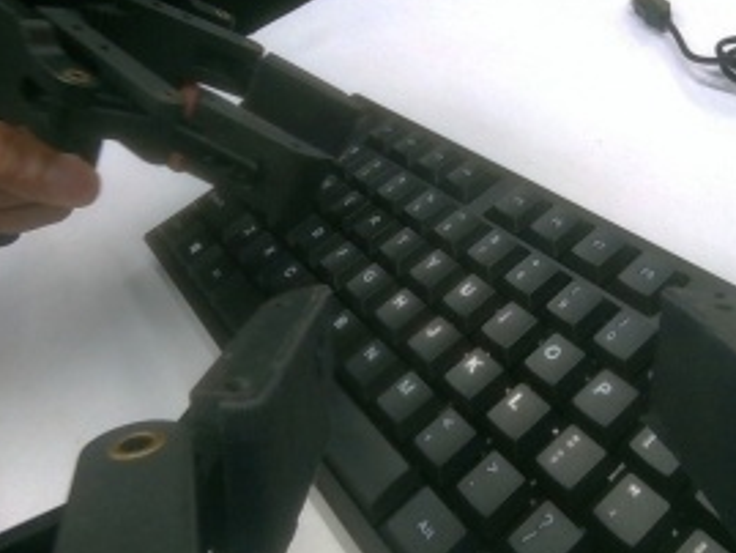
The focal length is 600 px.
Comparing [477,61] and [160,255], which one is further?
[477,61]

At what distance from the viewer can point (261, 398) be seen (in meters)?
0.070

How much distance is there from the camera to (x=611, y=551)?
132mm

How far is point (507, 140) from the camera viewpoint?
0.919 ft

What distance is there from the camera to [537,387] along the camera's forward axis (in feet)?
0.543

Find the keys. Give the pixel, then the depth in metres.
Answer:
(474, 370), 0.172 metres

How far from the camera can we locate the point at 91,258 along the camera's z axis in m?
0.320

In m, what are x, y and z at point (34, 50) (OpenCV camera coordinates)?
(-0.084, -0.057, 0.162)

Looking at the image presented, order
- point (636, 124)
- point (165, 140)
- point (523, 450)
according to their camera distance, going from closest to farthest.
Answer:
1. point (523, 450)
2. point (165, 140)
3. point (636, 124)

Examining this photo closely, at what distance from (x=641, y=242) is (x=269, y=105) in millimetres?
142

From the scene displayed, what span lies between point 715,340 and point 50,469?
233 mm

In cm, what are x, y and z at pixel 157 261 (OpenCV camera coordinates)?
(-10.0, -0.7, 30.0)

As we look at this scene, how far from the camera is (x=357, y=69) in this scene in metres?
0.377

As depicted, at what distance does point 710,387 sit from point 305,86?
183 mm

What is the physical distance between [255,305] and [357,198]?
0.060 metres

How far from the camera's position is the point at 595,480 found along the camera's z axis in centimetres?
14.1

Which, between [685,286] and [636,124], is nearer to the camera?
[685,286]

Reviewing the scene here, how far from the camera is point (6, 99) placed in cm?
16.9
